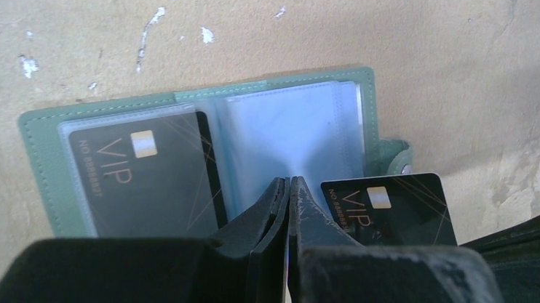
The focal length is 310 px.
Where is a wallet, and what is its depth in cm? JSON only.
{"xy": [283, 126], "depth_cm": 14.9}
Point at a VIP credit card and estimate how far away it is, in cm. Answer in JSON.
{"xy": [388, 210], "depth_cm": 13.5}
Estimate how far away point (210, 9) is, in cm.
14.2
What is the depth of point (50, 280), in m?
0.030
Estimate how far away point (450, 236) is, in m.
0.128
